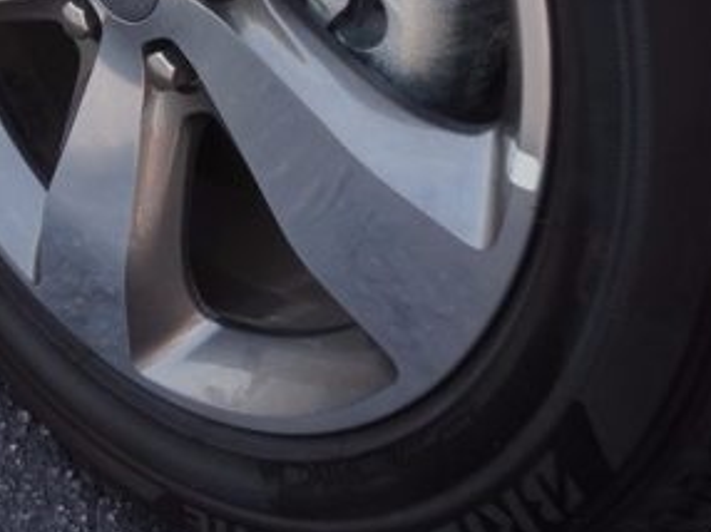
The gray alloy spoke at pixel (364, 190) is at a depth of 129 centimeters.
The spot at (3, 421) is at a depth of 156 centimeters.
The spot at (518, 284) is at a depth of 123 centimeters.
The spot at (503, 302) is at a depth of 124 centimeters.
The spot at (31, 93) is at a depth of 156 centimeters.
